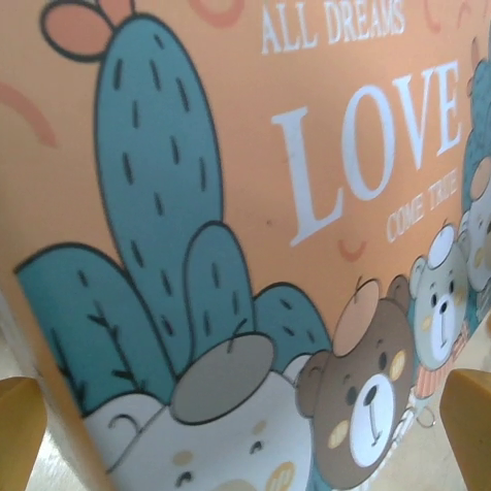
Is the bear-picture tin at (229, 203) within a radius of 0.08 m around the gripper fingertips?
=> Yep
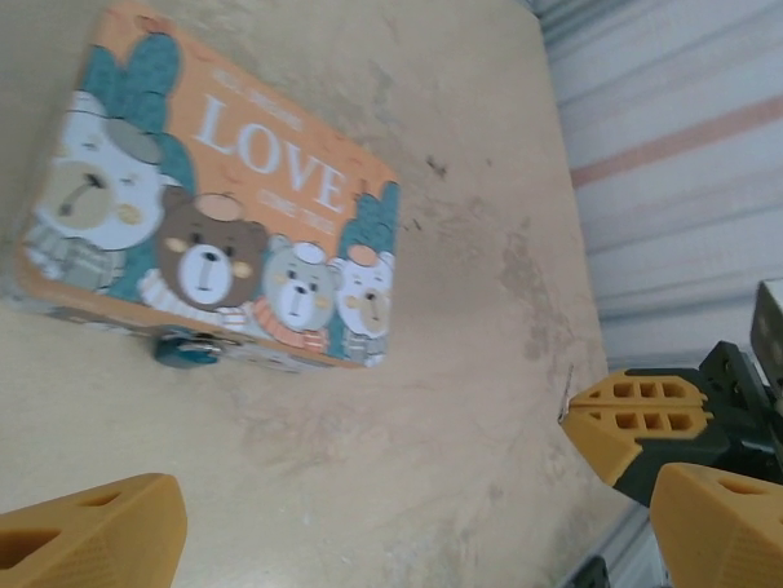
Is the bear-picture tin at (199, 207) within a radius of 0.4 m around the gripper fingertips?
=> Yep
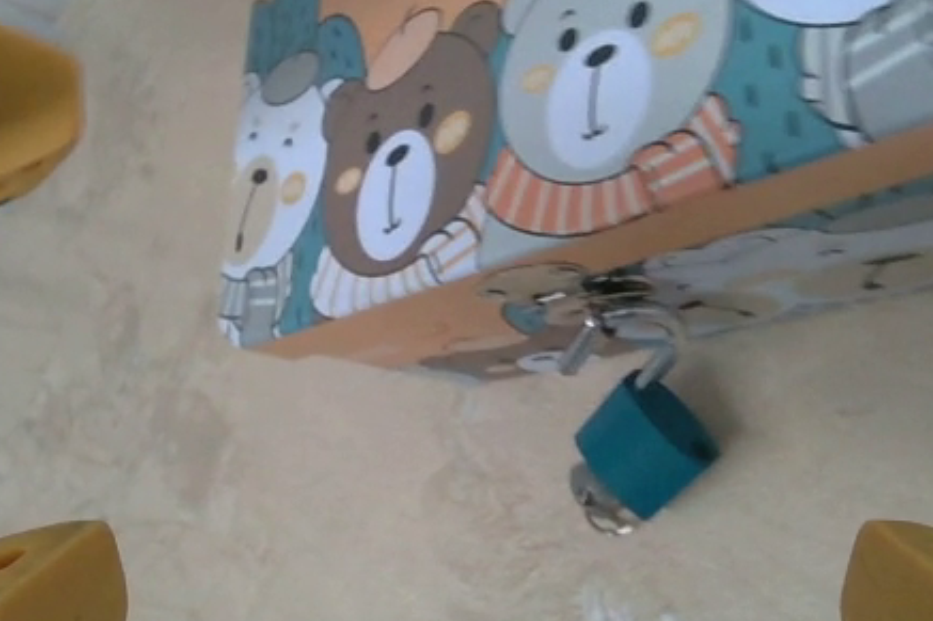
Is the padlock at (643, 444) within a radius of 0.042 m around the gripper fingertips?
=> Nope
